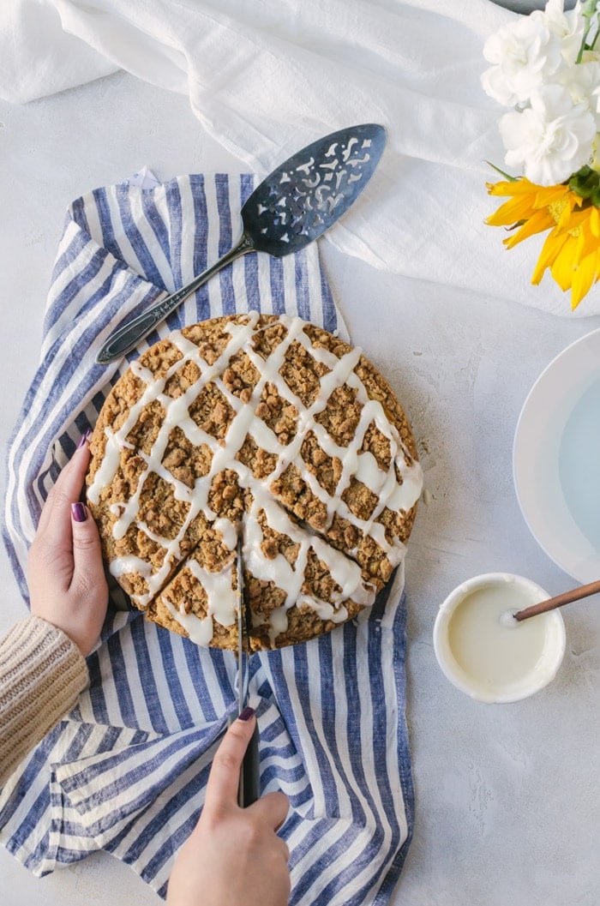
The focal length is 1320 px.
(1) What distance separates the knife from the camera?
Solution: around 0.907 meters
(2) i need the depth for the bowl of white icing at [498, 639]
Solution: around 0.915 meters
(3) Camera-to-metal pie server at [281, 216] range?
Solution: around 0.945 meters
(4) Estimate how far the round crumb cake at [253, 480] lies from the bowl of white icing at [498, 639] in the physical scene.
Solution: around 0.203 meters
(5) Please tell me the depth of the small white bowl at [514, 603] as seen from the camera.
Solution: around 0.911 meters
(6) What distance separates the round crumb cake at [253, 480] from the camera?
Solution: around 0.893 meters
